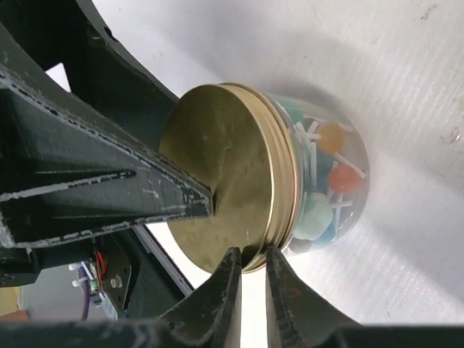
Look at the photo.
the gold jar lid horizontal offset from tool tip: 1.2 centimeters left
fingertip plane to the gold jar lid: 3.1 centimeters
